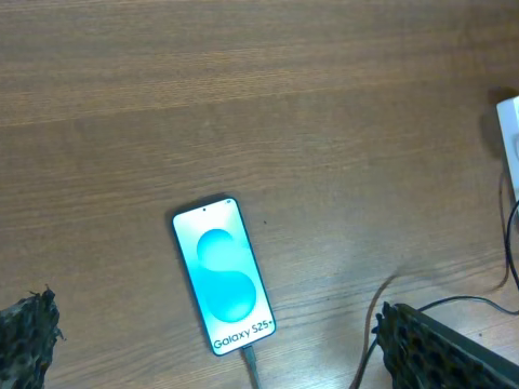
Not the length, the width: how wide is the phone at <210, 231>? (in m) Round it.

Close to 0.07 m.

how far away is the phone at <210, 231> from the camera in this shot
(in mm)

375 mm or so.

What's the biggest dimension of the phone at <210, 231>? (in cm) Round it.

It's about 16 cm long.

